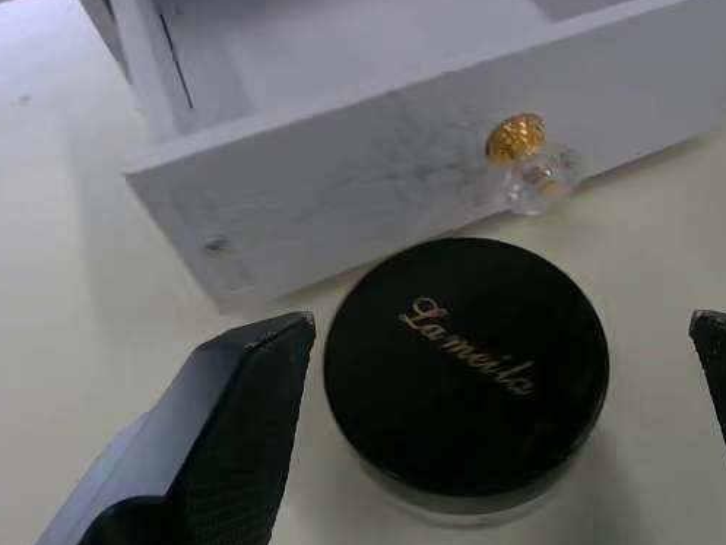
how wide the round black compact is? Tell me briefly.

It's about 0.049 metres across.

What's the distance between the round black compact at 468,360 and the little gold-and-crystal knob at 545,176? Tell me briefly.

Approximately 0.051 metres.

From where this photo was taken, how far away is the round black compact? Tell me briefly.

Looks like 0.103 metres.

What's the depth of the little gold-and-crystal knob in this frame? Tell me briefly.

It's 0.133 metres away.

